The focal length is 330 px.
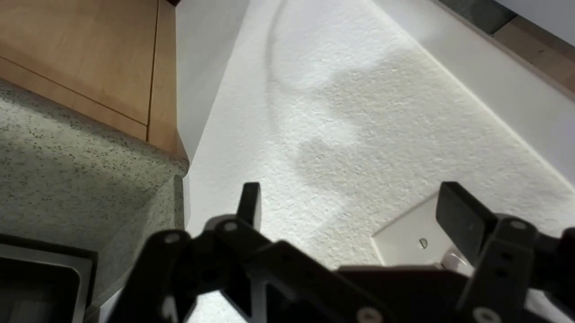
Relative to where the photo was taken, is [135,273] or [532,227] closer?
[135,273]

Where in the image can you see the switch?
(409, 240)

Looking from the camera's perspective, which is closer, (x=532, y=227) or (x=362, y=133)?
(x=532, y=227)

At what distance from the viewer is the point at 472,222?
0.431 feet

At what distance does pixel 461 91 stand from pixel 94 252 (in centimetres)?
68.2

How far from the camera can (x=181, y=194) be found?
21.22 inches

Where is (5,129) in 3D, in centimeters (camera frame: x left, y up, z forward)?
(36.8, 4.3, 42.8)

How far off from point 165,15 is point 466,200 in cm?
113.2

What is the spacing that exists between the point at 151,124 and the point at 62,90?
0.498ft

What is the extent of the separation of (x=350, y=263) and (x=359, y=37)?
0.823ft

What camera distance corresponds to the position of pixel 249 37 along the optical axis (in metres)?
0.601

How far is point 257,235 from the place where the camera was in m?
0.110

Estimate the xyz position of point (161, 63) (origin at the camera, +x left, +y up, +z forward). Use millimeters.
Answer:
(316, 247, 821)

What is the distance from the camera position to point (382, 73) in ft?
1.081

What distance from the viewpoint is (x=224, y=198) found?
449 mm

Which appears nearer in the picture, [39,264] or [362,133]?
[362,133]

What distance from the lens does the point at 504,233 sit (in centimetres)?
11.3

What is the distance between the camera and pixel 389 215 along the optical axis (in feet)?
0.853
